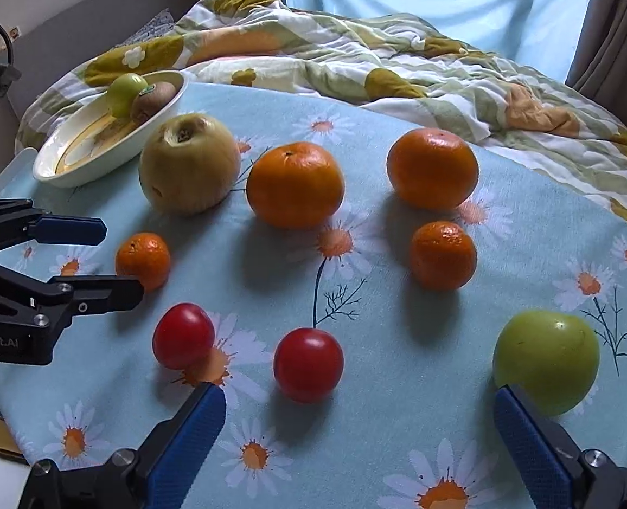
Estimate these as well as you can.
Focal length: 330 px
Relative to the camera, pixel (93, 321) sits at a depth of 18.2 cm.
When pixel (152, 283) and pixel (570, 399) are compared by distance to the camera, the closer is pixel (570, 399).
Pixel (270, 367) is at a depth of 15.8 cm.
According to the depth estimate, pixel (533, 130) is 60.3 cm from the camera.
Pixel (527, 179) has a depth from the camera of 23.2 cm.
